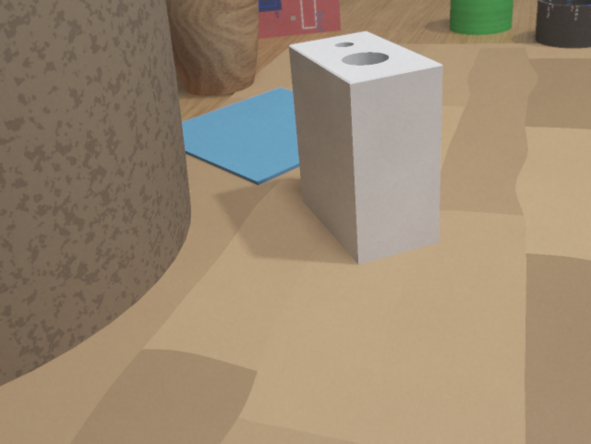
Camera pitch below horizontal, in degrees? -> 29
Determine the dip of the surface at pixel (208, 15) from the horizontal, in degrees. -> 87
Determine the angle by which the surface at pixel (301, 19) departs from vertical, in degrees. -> 0
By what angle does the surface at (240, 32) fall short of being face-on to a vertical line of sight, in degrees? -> 83
